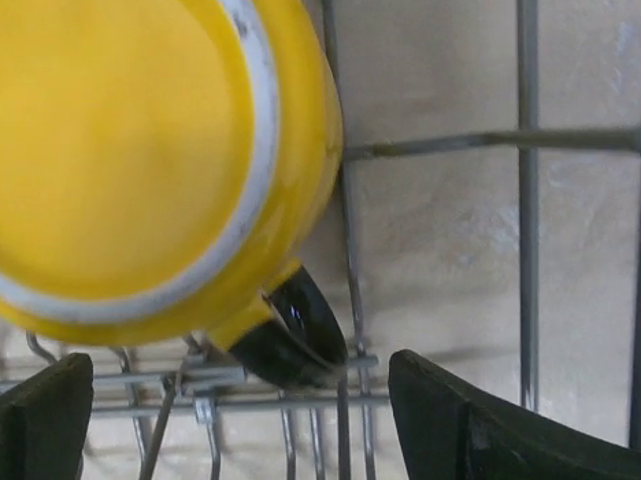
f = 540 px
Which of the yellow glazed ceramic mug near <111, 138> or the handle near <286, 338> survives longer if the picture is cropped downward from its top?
the handle
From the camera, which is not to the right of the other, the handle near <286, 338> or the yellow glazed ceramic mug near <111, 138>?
the yellow glazed ceramic mug
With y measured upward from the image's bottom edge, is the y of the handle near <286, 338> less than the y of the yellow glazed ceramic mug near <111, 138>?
yes
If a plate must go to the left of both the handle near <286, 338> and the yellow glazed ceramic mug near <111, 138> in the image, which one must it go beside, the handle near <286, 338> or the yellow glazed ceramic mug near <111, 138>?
the yellow glazed ceramic mug
